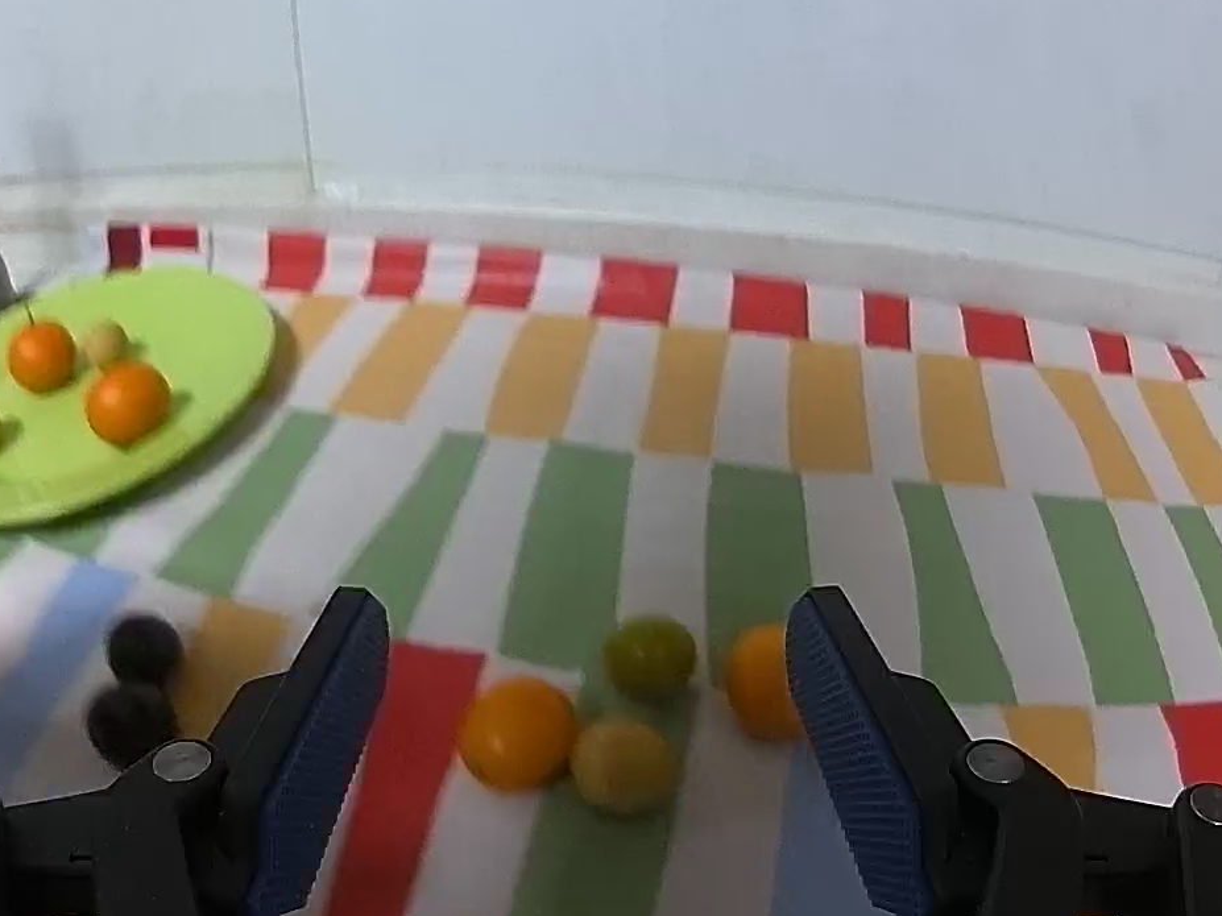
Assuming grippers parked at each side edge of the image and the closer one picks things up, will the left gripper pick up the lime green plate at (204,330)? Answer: Yes
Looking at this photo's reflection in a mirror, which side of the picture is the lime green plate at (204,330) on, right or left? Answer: Right
